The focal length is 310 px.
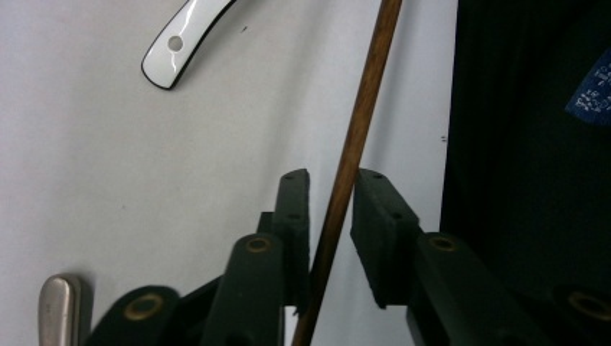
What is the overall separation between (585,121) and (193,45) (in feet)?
0.677

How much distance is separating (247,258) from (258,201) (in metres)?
0.076

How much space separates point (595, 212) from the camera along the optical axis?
15.6 centimetres

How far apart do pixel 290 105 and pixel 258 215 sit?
5.2 cm

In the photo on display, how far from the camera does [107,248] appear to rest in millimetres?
137

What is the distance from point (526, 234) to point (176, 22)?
20.1cm

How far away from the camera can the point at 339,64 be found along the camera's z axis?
148mm

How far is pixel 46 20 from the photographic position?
0.475 ft

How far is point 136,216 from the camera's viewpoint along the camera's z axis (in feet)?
0.454

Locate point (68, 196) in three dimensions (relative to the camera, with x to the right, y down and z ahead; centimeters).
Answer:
(-10.5, 1.1, 13.8)

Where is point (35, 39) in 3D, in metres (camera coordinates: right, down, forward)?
(-0.125, -0.062, 0.144)

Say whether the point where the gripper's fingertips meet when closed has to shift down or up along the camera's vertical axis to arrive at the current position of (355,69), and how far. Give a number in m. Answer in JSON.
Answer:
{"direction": "up", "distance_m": 0.055}

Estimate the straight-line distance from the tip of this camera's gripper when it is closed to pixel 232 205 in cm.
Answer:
5.2

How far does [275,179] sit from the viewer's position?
142mm

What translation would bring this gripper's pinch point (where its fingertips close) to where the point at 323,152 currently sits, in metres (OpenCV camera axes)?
(-0.002, -0.016, 0.031)

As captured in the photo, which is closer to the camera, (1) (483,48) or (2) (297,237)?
(2) (297,237)

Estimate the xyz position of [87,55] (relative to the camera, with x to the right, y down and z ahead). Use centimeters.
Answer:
(-10.1, -5.5, 14.4)

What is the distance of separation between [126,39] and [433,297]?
0.163 m

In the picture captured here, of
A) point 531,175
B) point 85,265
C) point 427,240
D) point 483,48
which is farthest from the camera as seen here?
point 483,48

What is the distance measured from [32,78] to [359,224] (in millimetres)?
160

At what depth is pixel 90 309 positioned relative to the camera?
13.4 cm

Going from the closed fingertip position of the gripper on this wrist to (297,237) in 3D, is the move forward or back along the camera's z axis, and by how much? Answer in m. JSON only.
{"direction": "back", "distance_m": 0.039}

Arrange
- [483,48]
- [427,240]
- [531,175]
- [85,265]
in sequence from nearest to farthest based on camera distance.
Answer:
[427,240] → [85,265] → [531,175] → [483,48]

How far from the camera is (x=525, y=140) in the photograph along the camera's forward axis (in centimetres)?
17.5

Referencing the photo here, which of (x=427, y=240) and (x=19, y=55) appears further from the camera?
(x=19, y=55)

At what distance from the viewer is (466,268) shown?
0.062 metres

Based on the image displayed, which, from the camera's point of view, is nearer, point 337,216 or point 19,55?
point 337,216
